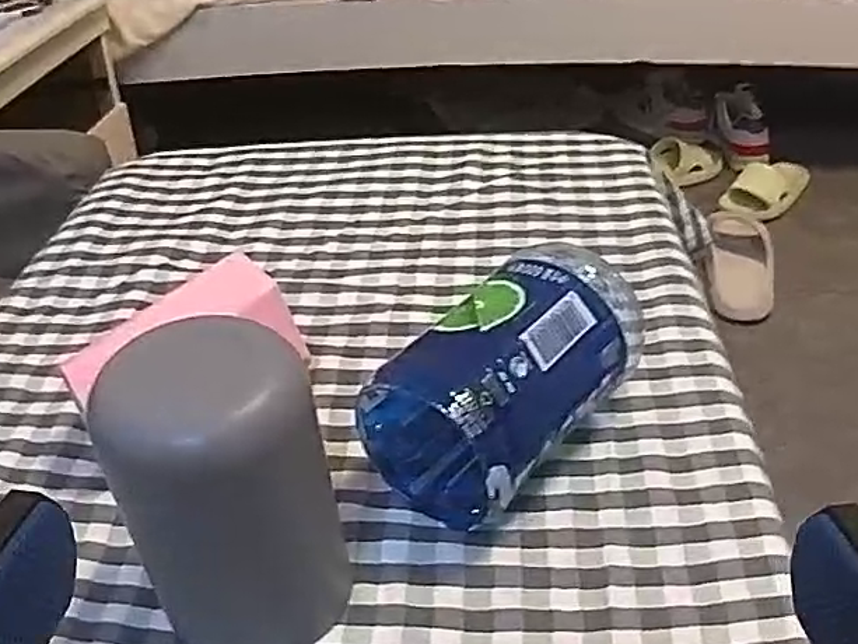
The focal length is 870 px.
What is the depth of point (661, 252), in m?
0.474
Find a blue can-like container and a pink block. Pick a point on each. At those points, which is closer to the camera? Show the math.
Blue can-like container: pixel (535, 346), depth ≈ 30.9 cm
Pink block: pixel (231, 289), depth ≈ 35.9 cm
Depths: 30.9 < 35.9
Closer to the camera: blue can-like container
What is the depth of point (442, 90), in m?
1.942
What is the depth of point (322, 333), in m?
0.426
